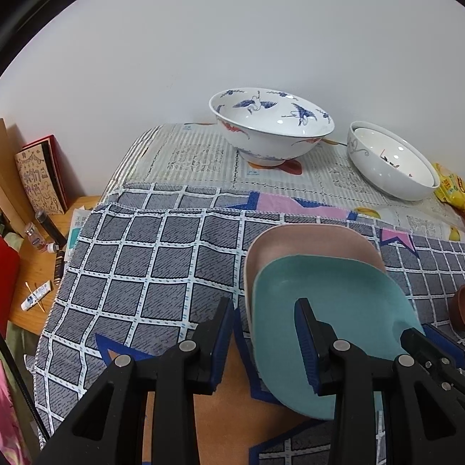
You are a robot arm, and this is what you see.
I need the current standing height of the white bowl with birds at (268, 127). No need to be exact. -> ~79 mm.
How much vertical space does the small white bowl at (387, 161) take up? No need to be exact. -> ~68 mm.
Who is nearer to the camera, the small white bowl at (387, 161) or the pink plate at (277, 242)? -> The pink plate.
